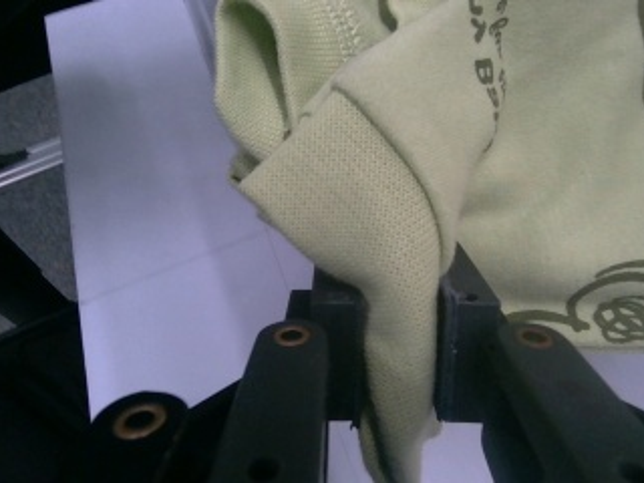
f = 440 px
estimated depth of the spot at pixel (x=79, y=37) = 334 millimeters
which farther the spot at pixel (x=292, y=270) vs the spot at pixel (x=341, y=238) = the spot at pixel (x=292, y=270)
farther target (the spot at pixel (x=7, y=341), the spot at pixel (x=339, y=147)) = the spot at pixel (x=7, y=341)
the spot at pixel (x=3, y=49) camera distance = 1030 millimeters
